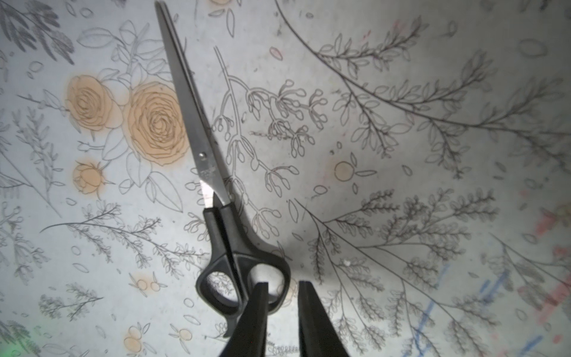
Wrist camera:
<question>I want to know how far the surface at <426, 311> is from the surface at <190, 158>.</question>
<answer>Roughly 0.142 meters.</answer>
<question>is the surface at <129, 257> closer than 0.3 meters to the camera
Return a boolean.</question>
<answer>True</answer>
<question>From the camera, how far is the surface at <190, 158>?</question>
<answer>Roughly 0.104 meters.</answer>
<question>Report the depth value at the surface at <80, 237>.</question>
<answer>Roughly 0.124 meters.</answer>
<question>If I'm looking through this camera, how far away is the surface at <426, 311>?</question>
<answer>Roughly 0.102 meters.</answer>
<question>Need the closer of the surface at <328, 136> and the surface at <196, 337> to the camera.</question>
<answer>The surface at <328, 136>.</answer>
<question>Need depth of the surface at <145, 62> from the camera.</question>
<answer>Roughly 0.098 meters.</answer>
